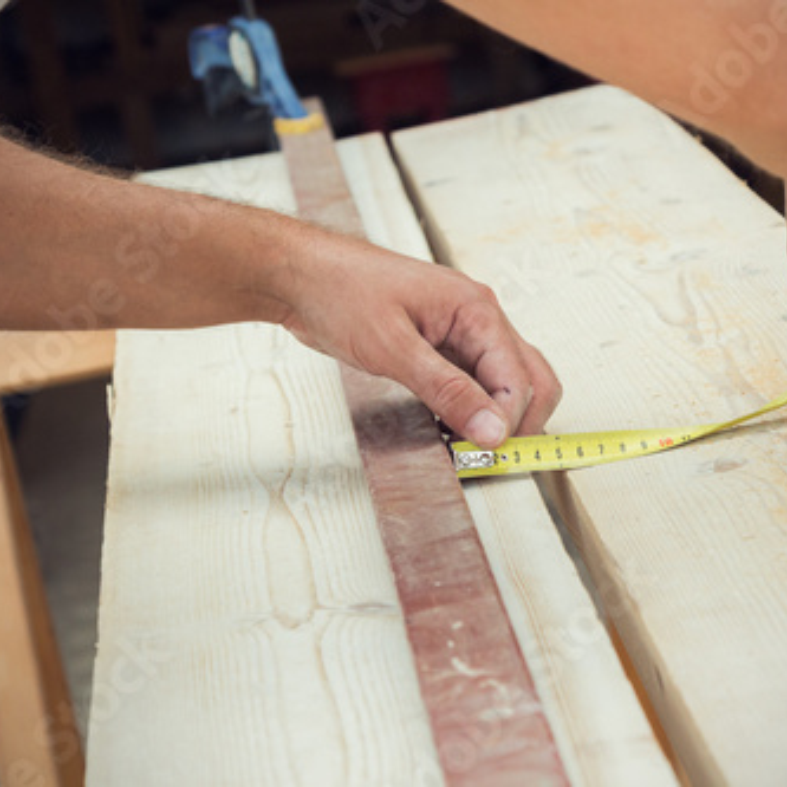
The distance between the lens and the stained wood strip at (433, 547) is 845 mm.
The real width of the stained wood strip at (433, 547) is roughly 39 mm.
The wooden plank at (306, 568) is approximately 215 mm in width.
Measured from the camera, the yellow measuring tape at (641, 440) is 921 mm away.
